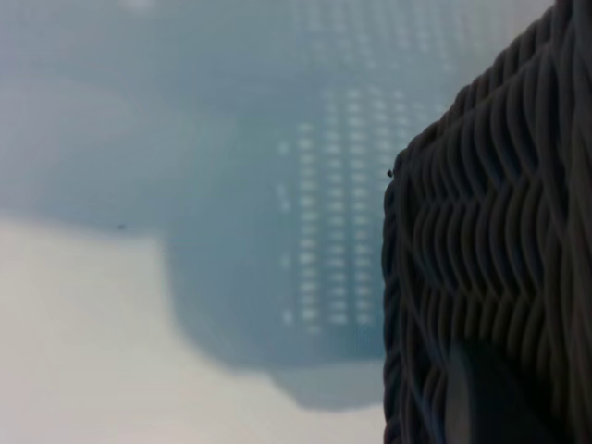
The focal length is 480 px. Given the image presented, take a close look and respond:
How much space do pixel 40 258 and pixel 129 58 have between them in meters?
0.090

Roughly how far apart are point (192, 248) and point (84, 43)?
0.096m

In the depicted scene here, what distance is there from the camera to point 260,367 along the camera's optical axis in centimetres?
22.1

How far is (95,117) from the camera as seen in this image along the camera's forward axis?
20.0cm

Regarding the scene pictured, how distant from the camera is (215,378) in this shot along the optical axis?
215 millimetres

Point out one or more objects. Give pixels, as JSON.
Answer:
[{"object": "wicker wall", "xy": [490, 240]}]

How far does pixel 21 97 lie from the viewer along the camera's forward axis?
19.2 centimetres

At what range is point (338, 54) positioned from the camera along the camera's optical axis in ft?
0.767

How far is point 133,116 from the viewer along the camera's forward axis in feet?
0.672

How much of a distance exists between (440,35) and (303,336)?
170 mm

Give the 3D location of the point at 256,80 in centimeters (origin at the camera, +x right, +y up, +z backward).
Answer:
(-2.1, 6.0, -22.2)

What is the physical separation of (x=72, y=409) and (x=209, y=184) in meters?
0.108

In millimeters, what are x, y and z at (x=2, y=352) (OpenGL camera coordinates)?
(-117, -56, -189)

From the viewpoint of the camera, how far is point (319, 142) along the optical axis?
23.0cm

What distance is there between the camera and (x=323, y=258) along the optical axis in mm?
230
